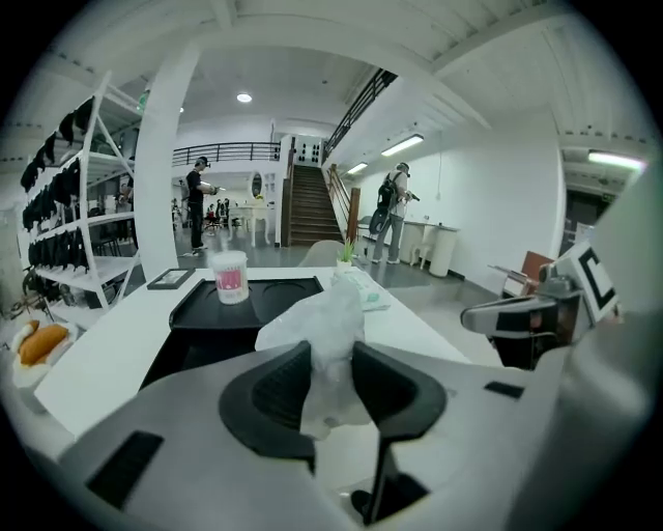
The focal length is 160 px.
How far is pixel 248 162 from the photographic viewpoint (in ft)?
13.992

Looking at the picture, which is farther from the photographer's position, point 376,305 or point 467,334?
point 467,334

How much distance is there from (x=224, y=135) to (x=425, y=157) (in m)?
5.982

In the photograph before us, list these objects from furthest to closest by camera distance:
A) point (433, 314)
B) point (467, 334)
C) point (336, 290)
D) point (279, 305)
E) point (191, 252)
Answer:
point (191, 252) → point (433, 314) → point (467, 334) → point (279, 305) → point (336, 290)

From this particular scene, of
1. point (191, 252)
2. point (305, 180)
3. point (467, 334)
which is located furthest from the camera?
point (305, 180)

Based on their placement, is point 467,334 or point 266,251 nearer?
point 467,334

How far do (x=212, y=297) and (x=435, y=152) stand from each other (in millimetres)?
3823

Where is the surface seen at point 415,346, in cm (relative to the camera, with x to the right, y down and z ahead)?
(16.6, 15.9, 26.4)

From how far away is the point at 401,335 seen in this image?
295mm

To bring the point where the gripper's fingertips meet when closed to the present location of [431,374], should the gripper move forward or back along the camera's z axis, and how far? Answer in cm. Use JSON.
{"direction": "back", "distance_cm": 5.4}

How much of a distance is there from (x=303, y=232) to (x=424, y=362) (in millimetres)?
3669

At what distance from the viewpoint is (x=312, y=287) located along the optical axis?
310mm

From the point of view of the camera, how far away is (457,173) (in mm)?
2010

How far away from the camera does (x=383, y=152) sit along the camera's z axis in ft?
10.081

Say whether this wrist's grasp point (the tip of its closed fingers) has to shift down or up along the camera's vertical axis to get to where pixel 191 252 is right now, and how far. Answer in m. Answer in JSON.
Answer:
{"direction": "up", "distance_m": 0.287}

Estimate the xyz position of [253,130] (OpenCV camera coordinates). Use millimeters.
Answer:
(-2610, -4562, 3954)

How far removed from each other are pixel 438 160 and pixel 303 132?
4.696 metres

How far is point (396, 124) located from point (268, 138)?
4.229m

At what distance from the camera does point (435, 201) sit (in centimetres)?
252.9

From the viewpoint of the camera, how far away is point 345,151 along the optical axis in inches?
148.53

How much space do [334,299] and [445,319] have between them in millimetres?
2141

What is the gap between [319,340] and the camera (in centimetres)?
10.4

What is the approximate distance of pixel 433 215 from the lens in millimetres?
2608

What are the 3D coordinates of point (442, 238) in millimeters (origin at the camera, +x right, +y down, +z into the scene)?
(1723, -428, 2096)

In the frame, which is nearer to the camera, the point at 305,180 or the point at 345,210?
the point at 345,210

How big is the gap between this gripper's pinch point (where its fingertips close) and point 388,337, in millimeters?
228

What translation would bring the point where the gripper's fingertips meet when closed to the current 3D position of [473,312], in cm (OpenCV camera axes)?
(15.3, -0.1, 2.6)
